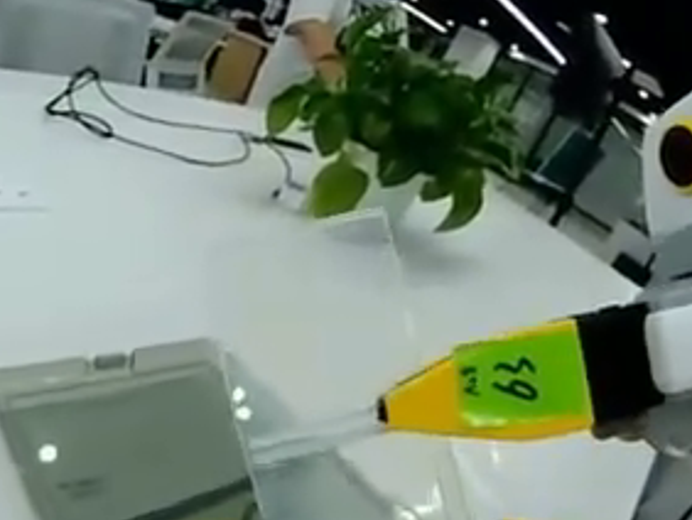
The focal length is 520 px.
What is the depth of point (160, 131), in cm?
77.8
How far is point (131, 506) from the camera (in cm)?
20.6
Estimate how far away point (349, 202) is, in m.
0.645
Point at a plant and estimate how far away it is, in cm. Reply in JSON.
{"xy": [435, 123], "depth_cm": 59.6}
